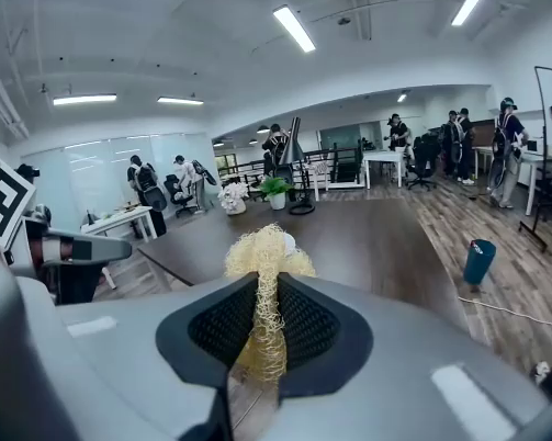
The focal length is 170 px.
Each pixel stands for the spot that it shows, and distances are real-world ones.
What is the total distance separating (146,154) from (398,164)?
6.160m

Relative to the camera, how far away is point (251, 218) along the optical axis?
0.910 meters

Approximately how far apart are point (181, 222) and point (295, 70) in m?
4.356

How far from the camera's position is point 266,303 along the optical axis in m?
0.108

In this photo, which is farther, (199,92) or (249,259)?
(199,92)

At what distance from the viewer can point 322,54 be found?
8.028 feet

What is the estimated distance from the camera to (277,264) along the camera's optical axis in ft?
0.361

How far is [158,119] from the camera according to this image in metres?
3.537

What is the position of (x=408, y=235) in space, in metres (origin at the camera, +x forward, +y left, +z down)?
(0.466, -0.430, 0.061)

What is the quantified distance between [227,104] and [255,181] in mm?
2491

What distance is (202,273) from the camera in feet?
1.612

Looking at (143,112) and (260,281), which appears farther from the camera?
(143,112)

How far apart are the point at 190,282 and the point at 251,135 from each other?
5.452 metres

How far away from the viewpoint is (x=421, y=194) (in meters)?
2.480

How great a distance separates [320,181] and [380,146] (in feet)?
6.741

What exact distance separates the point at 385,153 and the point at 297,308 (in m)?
4.266

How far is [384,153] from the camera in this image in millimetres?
3227

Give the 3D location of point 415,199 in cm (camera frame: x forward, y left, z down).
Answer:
(240.2, -242.5, -29.3)

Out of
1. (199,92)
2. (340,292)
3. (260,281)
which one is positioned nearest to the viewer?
(340,292)

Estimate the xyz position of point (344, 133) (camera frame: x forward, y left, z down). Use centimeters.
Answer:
(411.9, -196.0, -242.4)

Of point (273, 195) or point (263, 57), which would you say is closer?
point (273, 195)

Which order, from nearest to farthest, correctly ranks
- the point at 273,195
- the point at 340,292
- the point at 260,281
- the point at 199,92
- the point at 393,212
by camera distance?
the point at 340,292, the point at 260,281, the point at 393,212, the point at 273,195, the point at 199,92

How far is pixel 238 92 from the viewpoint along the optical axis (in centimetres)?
369.4
